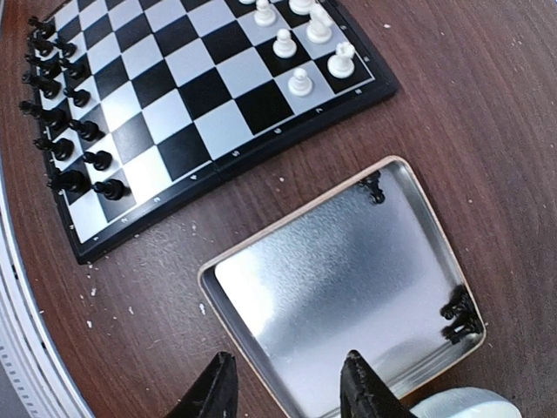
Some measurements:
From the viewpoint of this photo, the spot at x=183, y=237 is 8.3 inches away.
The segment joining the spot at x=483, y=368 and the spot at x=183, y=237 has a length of 11.1 inches.
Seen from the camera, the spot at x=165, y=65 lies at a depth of 7.8 inches.
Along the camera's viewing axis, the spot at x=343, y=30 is 7.6 inches out.
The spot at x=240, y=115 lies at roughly 7.6 inches from the camera.
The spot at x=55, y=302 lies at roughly 8.5 inches from the camera.
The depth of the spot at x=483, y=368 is 7.7 inches.
